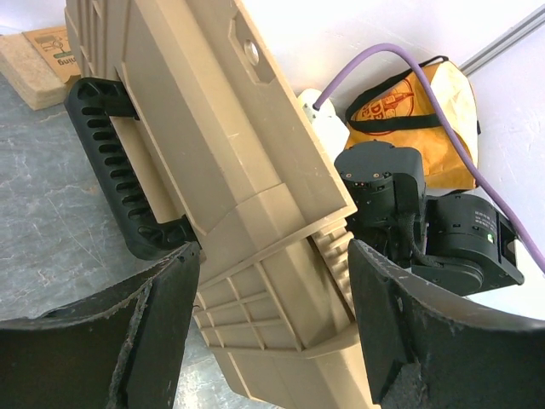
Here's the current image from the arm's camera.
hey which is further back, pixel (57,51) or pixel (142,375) pixel (57,51)
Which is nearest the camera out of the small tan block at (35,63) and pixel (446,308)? pixel (446,308)
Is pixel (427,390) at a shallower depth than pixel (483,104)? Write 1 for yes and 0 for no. 1
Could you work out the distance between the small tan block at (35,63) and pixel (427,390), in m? 0.622
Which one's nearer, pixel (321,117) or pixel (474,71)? pixel (321,117)
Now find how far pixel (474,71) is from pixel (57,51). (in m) 0.956
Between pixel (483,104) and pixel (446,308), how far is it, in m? 0.987
